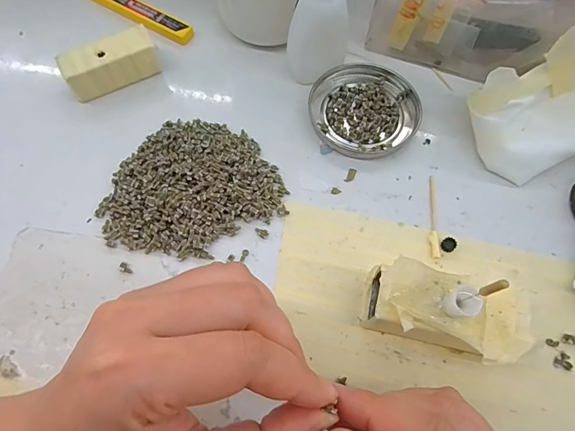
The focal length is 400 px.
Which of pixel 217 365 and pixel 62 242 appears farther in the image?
pixel 62 242

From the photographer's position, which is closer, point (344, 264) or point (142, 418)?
point (142, 418)

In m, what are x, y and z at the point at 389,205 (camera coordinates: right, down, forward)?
(0.068, -0.007, 0.265)

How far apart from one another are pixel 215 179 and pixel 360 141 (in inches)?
4.16

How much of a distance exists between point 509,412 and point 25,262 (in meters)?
0.292

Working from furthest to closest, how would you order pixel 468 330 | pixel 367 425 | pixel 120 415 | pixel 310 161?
pixel 310 161
pixel 468 330
pixel 367 425
pixel 120 415

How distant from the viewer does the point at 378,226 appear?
0.258m

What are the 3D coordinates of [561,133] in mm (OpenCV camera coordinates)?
(185, -55, 268)

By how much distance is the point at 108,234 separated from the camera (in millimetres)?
248

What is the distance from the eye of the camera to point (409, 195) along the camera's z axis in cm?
26.8

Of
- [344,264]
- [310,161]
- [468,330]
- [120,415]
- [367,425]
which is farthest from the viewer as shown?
[310,161]

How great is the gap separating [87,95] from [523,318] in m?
0.311

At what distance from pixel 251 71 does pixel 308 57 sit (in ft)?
0.163

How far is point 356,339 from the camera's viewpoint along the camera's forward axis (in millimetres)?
228

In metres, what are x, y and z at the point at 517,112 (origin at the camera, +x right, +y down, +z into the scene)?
(0.150, -0.067, 0.259)

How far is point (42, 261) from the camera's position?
244 mm

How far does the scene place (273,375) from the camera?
0.130 m

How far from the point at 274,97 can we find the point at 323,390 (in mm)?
219

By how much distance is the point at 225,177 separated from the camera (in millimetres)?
260

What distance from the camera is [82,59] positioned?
10.72 inches

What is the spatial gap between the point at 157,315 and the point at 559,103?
0.285 m

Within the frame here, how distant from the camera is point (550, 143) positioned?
26.8cm
